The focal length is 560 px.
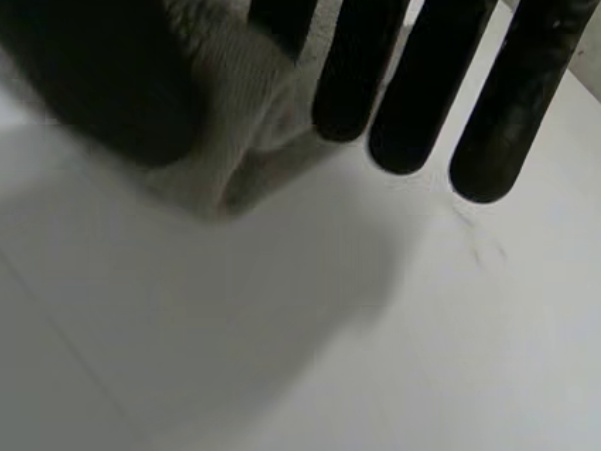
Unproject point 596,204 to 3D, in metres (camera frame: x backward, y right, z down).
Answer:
(-0.334, 0.180, -0.013)

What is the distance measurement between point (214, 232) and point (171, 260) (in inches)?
0.63

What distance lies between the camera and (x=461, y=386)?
168 millimetres

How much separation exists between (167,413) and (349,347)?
55mm

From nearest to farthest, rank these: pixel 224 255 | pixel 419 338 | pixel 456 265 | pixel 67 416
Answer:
pixel 67 416 < pixel 224 255 < pixel 419 338 < pixel 456 265

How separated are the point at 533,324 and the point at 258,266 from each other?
4.76 inches

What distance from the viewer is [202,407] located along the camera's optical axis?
118mm

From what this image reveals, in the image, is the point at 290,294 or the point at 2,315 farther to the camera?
the point at 290,294

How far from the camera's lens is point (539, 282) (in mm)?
233

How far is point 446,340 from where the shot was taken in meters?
0.18

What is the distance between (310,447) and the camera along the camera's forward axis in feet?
0.42

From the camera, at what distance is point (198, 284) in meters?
0.14

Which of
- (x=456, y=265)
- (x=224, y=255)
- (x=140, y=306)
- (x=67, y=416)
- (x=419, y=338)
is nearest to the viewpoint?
(x=67, y=416)

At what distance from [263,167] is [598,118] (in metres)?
0.43

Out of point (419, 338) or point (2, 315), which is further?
point (419, 338)

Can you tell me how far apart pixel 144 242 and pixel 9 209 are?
0.03 meters

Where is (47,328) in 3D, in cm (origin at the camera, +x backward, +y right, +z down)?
(-10.9, -4.8, 2.0)

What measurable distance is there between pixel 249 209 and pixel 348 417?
6.1 centimetres

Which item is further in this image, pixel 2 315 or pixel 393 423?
pixel 393 423

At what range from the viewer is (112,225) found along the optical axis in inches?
5.12

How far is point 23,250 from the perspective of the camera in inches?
4.51

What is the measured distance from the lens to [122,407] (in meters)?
0.11

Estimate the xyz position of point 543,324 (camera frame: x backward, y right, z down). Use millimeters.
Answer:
(-216, 94, 38)
